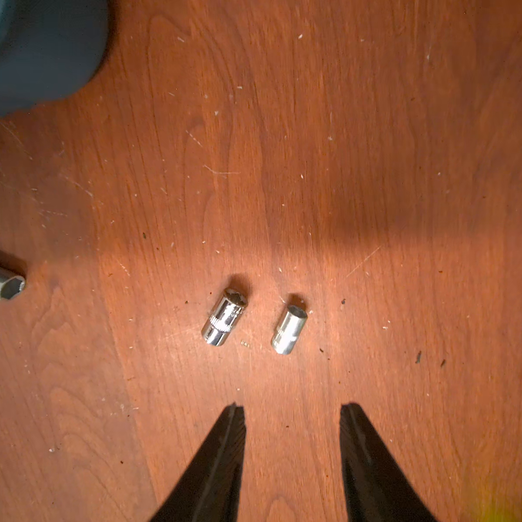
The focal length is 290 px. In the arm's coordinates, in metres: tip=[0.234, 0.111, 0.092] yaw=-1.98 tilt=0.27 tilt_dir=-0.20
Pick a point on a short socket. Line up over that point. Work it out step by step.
Short socket: pixel (295, 316)
Spot straight below the gripper: (307, 323)
Gap right in the picture: about -0.007 m
Gap up in the picture: about 0.004 m
Picture right, in the arm's axes = (cos(yaw), sin(yaw)) = (cos(-1.98), sin(-1.98)) = (-0.398, -0.917)
Picture up, in the arm's axes = (-sin(yaw), cos(yaw)) = (0.917, -0.398)
Move = gap right * picture right + gap up * picture up = -0.007 * (-0.398, -0.917) + 0.004 * (0.917, -0.398) = (0.006, 0.005) m
Target = tip + move = (0.234, 0.111) + (0.006, 0.005) = (0.240, 0.116) m
Length of the move = sqrt(0.006^2 + 0.005^2) = 0.008 m
Already lined up (within 0.02 m)? 0.008 < 0.02, so yes
